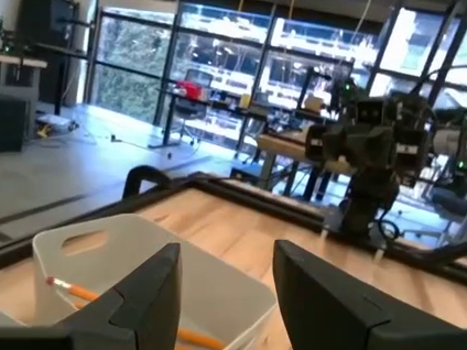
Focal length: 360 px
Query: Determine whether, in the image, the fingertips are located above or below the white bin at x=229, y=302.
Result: above
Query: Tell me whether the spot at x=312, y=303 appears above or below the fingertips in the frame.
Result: below
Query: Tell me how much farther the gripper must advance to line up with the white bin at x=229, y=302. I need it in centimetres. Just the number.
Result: 19.6
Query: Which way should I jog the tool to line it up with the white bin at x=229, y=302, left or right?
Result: right
